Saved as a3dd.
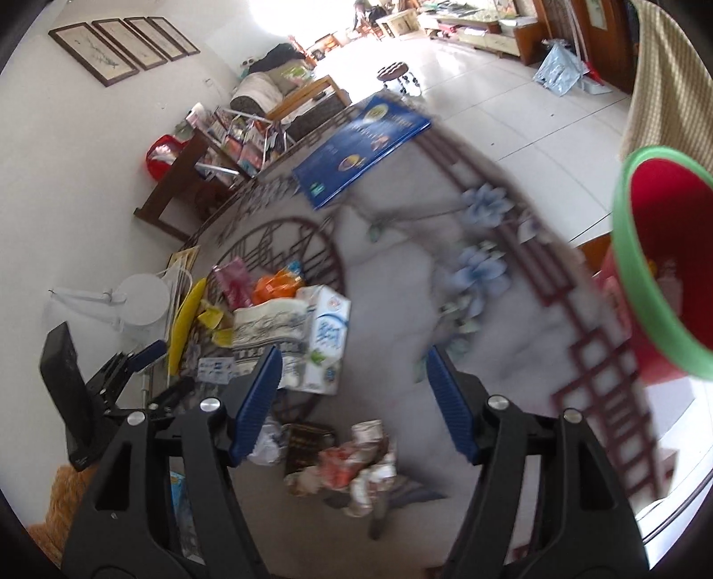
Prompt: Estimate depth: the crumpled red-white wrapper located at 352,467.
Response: 0.19 m from the camera.

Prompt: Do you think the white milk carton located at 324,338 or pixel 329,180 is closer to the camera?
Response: The white milk carton located at 324,338 is nearer the lens.

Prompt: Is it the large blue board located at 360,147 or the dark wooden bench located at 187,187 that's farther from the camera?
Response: Looks like the dark wooden bench.

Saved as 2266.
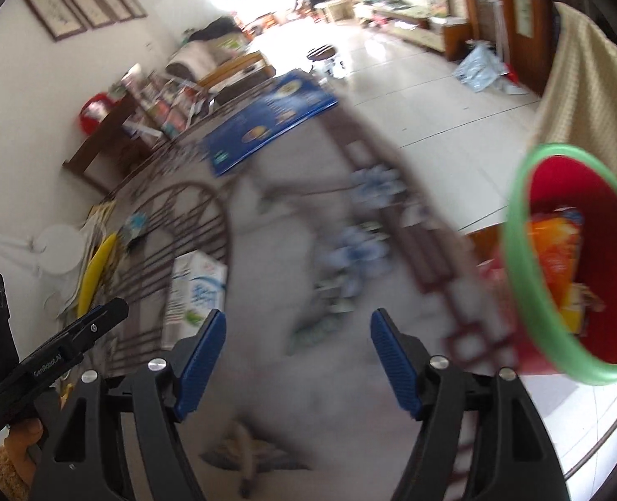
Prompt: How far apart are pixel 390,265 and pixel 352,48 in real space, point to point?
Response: That's roughly 3.05 m.

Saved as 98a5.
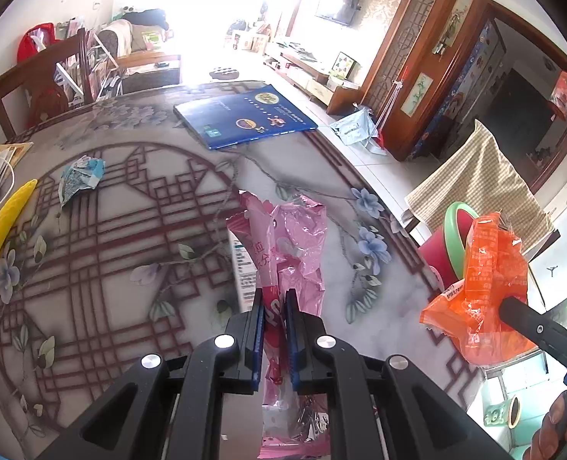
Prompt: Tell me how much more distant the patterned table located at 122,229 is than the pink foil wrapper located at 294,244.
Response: Looks like 0.11 m.

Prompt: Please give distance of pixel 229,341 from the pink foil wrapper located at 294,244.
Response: They're about 0.06 m apart.

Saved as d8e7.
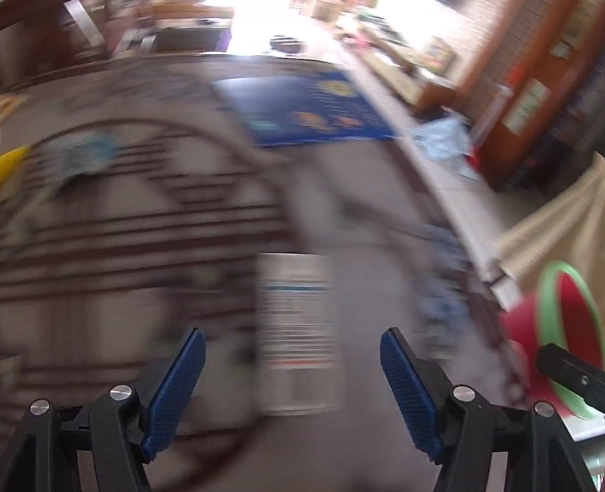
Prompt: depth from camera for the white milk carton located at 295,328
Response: Roughly 0.19 m.

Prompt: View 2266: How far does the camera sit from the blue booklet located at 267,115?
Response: Estimated at 0.44 m.

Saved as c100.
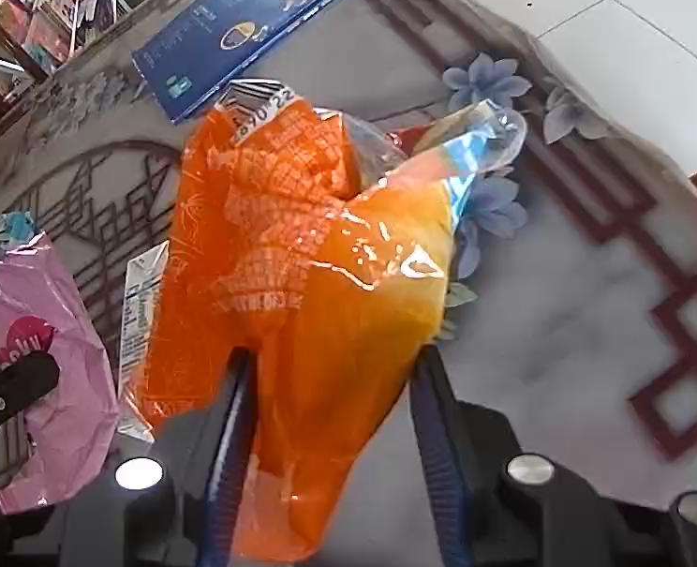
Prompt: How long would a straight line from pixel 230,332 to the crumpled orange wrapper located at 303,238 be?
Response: Estimated: 0.03 m.

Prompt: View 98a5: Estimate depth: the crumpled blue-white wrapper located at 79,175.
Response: About 0.22 m from the camera.

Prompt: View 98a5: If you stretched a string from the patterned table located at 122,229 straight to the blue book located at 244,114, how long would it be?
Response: About 0.32 m apart.

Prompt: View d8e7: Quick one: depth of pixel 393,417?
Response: I'd say 0.22 m.

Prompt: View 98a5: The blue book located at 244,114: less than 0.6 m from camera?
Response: Yes

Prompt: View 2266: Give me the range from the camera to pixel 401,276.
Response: 0.23 m from the camera.

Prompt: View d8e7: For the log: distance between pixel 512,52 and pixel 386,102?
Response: About 1.21 m apart.

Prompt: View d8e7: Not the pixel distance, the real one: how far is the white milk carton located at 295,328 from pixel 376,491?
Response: Around 0.16 m.

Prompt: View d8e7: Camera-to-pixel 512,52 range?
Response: Roughly 1.51 m from the viewpoint.

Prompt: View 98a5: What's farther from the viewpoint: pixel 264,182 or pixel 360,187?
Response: Probably pixel 360,187.

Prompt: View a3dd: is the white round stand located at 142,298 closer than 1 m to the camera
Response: Yes

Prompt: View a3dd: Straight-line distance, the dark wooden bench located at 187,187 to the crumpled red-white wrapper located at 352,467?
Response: ~1.10 m

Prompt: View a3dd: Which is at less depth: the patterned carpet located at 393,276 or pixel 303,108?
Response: The patterned carpet located at 393,276 sits closer.

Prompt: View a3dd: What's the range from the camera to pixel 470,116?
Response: 1.45 m from the camera.

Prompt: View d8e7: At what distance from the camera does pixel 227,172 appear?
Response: It's roughly 0.32 m from the lens.

